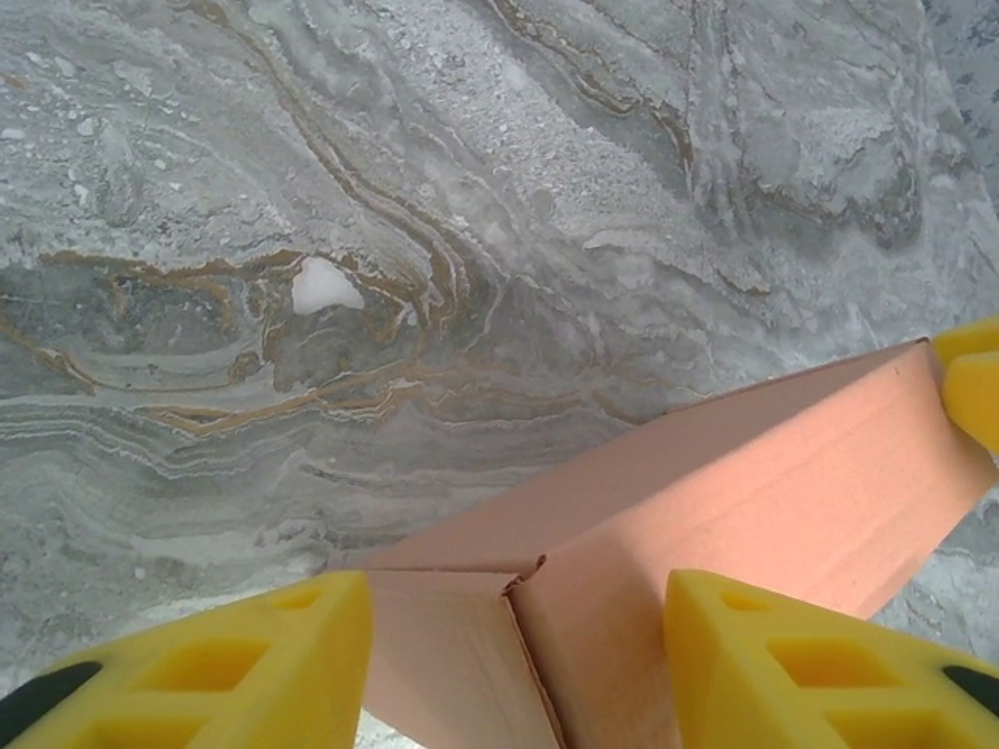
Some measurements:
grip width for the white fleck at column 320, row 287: 1.7cm
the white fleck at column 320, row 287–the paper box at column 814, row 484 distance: 14.2cm
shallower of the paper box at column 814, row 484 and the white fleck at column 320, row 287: The paper box
